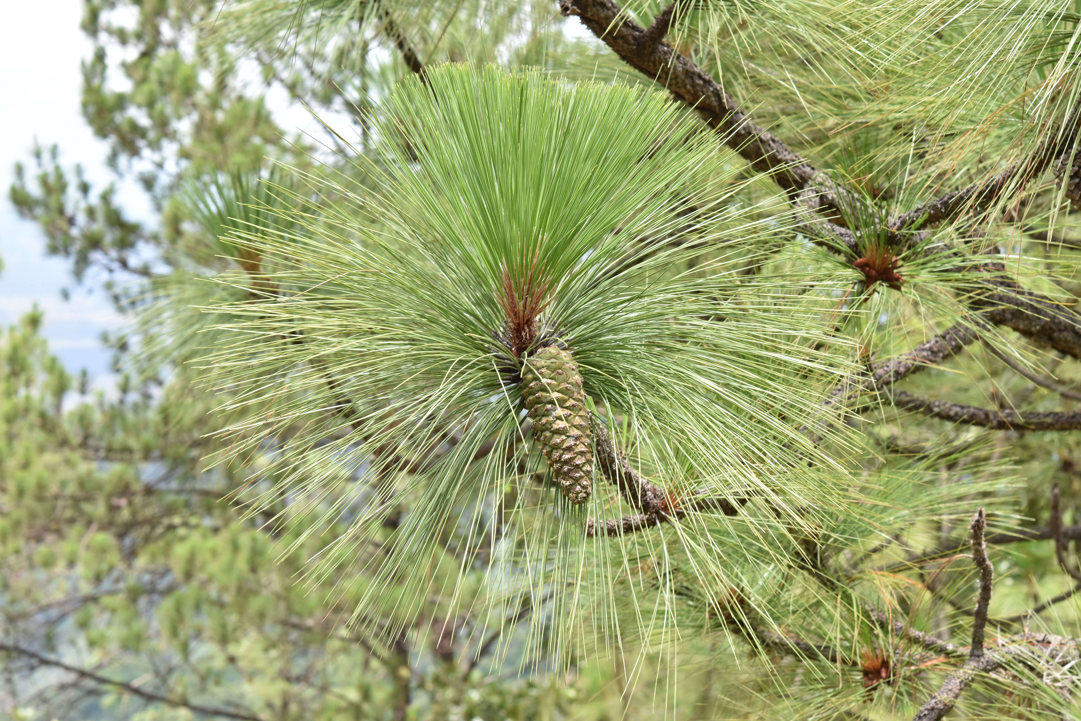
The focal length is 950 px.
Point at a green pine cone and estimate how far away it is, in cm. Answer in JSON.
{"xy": [560, 418], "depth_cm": 67.5}
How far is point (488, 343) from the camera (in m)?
0.73
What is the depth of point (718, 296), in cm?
75.7
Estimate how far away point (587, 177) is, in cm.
67.0
